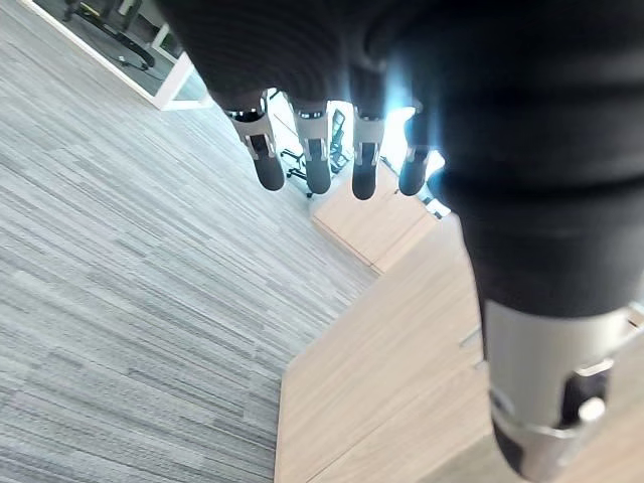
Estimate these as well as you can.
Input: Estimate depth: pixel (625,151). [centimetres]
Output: I'd say 5.0 cm.
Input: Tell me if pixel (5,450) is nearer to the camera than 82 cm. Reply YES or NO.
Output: YES.
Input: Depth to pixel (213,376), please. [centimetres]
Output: I'd estimate 83.1 cm.
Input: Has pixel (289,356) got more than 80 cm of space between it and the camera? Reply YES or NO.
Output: YES.
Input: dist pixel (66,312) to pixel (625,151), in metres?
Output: About 0.905 m, straight-line.
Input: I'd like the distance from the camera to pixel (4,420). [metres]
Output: 0.484 m, roughly.
